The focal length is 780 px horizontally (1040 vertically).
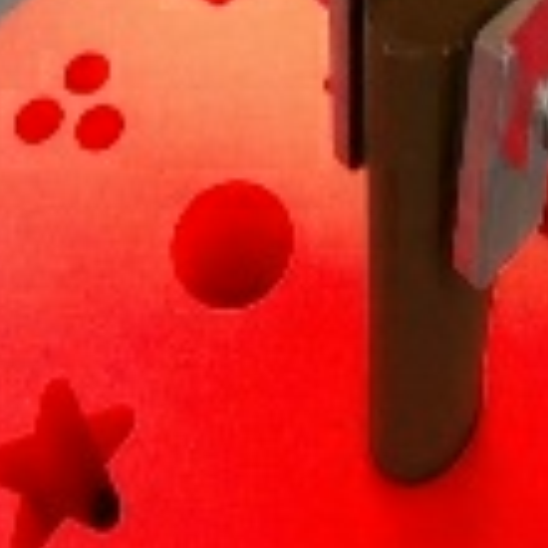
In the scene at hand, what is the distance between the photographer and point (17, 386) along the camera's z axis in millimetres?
219

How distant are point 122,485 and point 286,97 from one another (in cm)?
10.9

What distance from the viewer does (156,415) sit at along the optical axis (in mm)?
211

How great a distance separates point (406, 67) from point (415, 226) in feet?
0.09

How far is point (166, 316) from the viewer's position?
0.23 metres

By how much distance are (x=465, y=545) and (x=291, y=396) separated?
55mm

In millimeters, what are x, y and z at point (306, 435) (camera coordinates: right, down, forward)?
(9, 32, 204)

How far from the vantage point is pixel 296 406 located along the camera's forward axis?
0.21 m

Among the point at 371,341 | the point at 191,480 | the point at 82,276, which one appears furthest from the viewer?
the point at 82,276

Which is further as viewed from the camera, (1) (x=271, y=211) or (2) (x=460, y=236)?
(1) (x=271, y=211)

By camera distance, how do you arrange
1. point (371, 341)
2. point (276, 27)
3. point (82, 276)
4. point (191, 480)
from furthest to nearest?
point (276, 27) > point (82, 276) > point (191, 480) > point (371, 341)

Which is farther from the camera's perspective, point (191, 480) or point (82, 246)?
point (82, 246)

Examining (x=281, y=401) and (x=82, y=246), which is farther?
(x=82, y=246)

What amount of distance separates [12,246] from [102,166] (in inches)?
1.26

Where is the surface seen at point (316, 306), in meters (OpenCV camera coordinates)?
(0.012, 0.007, 0.222)

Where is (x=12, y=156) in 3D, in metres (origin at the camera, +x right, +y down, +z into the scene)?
(-0.080, -0.027, 0.256)

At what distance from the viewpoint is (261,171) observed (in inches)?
9.66

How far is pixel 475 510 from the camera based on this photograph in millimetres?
191

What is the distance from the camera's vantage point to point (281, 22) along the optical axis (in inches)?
10.82

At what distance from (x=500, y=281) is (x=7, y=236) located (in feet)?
0.47

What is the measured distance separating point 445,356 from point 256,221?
0.321ft

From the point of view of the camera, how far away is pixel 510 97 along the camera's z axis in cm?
11.5

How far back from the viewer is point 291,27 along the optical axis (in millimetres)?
274
